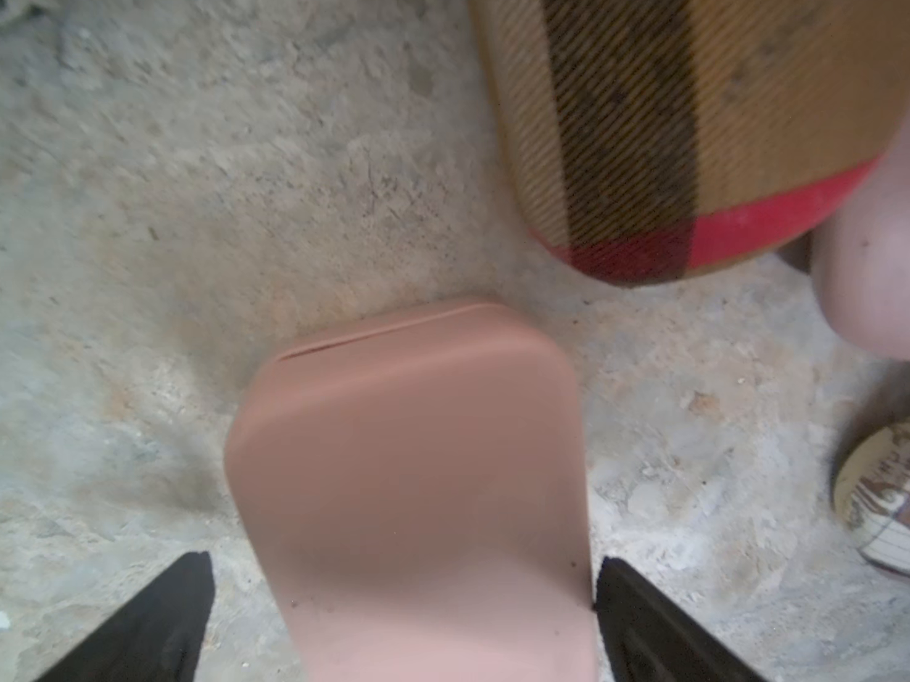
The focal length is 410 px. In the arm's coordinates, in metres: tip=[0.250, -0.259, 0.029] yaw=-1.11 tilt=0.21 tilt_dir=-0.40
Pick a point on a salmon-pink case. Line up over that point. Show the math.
Salmon-pink case: pixel (404, 446)
Spot straight below the gripper: (402, 564)
Gap right in the picture ≈ -0.001 m
Gap up in the picture ≈ 0.038 m
Picture right, in the arm's axes = (cos(yaw), sin(yaw)) = (cos(-1.11), sin(-1.11)) = (0.445, -0.896)
Picture up, in the arm's axes = (-sin(yaw), cos(yaw)) = (0.896, 0.445)
Move = gap right × picture right + gap up × picture up = -0.001 × (0.445, -0.896) + 0.038 × (0.896, 0.445) = (0.034, 0.018) m
Target = tip + move = (0.250, -0.259) + (0.034, 0.018) = (0.284, -0.241) m
Distance to move = √(0.034² + 0.018²) = 0.038 m
Lined up to begin with (within 0.02 m)? 0.038 ≥ 0.02, so no
